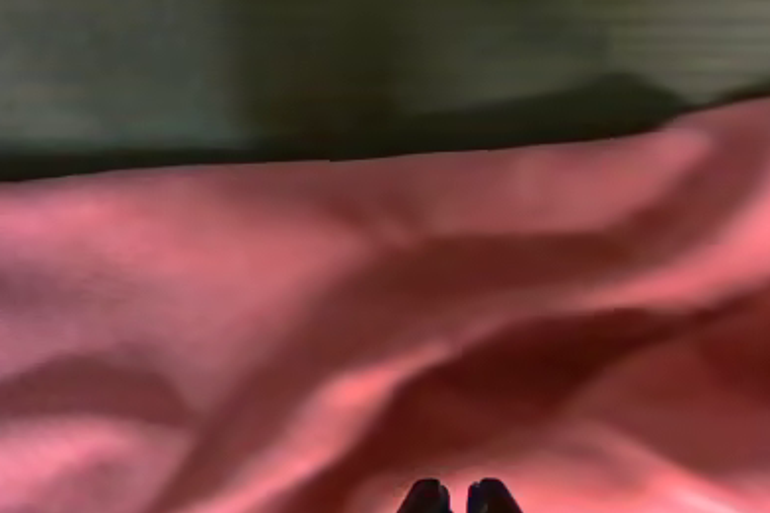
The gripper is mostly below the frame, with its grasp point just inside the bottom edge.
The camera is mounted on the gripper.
[INFO] end effector lateral offset to the cloth at (717, 324) (inches; use signs: + is right): 2.5
[INFO] fingertips to the cloth at (717, 324) along approach axis (inches): 2.5
